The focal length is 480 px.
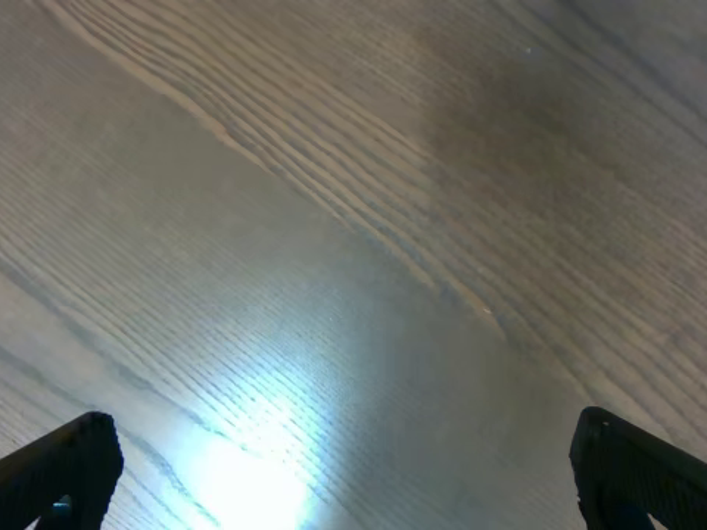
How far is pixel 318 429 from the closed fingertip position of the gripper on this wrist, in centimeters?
28.7

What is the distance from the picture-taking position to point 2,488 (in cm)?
6.6

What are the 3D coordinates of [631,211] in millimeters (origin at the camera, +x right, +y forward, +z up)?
(201, 353, 39)

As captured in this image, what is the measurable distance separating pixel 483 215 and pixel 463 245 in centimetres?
2.6

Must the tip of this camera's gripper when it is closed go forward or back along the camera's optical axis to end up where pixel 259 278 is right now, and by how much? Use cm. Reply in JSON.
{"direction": "forward", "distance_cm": 27.2}

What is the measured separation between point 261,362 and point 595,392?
249 mm

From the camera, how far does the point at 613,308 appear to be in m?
0.354

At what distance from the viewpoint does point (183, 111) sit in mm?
371

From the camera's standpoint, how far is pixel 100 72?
0.374 metres

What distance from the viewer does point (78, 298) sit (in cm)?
37.5

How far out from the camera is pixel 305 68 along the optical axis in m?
0.366

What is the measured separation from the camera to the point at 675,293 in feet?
1.155

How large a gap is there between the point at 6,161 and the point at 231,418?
11.04 inches

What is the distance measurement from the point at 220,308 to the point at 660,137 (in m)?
0.350

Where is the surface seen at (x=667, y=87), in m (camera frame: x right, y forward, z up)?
(0.227, 0.352, 0.128)

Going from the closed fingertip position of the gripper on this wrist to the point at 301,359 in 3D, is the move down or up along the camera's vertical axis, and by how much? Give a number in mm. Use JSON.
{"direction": "down", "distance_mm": 39}

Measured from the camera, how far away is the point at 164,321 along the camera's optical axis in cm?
37.1

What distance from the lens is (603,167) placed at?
0.355 m

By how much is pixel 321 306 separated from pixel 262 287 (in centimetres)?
4.8

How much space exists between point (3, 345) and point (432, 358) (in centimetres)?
34.8

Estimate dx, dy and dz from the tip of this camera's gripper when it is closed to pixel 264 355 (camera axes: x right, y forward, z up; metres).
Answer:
(-0.064, 0.273, -0.036)

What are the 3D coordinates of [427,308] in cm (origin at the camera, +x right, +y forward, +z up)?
(5.5, 36.1, -3.3)
